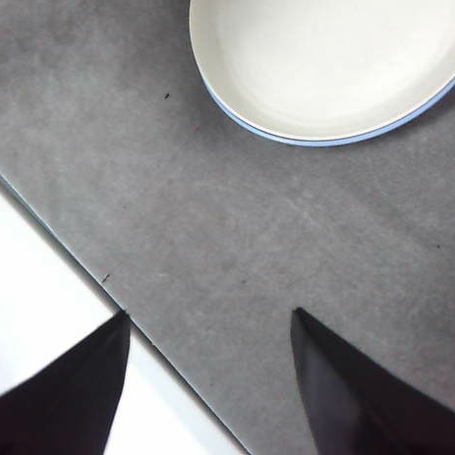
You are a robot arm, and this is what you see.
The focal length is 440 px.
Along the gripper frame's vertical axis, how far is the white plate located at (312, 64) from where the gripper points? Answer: 5.9 centimetres up
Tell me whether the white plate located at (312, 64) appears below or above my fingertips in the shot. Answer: above
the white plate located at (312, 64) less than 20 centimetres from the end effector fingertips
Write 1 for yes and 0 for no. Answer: 0
